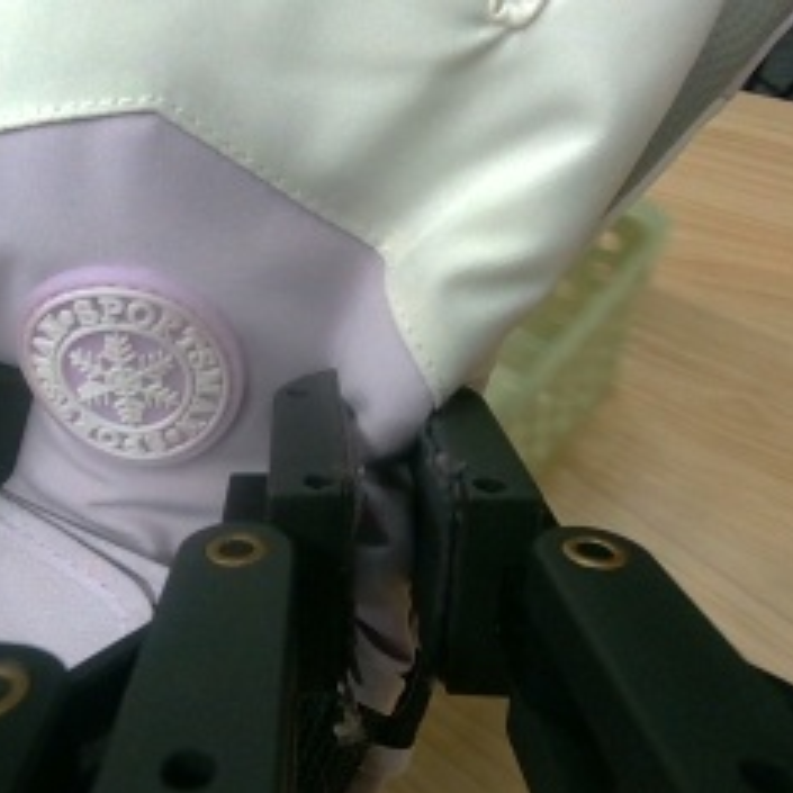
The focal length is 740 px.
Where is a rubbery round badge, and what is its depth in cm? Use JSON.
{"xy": [129, 345], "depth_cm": 9.7}
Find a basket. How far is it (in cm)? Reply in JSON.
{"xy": [551, 379], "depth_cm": 23.7}
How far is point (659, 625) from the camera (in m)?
0.061
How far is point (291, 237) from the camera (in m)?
0.095
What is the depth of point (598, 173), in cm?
8.9
